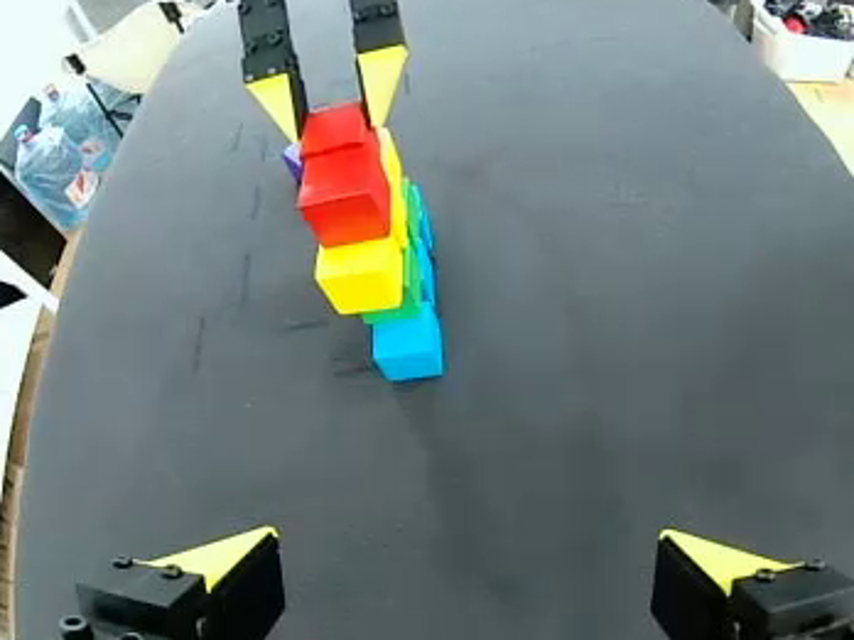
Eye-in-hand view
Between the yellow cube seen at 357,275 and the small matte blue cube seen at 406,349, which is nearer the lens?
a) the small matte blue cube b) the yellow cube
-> b
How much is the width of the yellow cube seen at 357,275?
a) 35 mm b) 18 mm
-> a
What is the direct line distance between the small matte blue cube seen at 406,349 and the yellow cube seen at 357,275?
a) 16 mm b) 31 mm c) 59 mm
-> c
